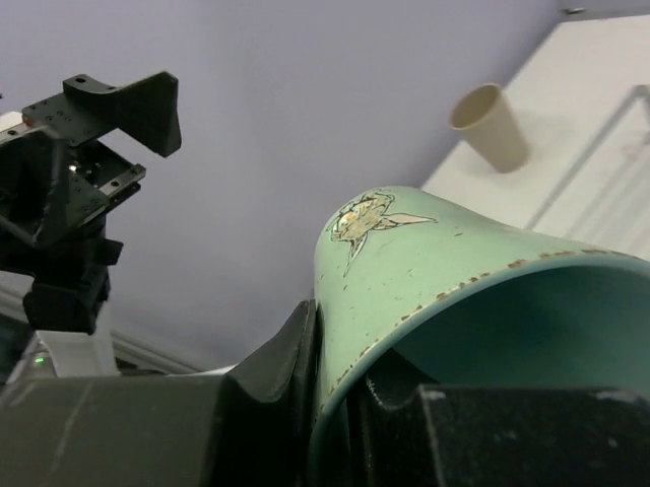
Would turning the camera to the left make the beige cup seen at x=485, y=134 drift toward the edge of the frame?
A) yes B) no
A
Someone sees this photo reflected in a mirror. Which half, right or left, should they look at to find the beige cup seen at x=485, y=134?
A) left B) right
A
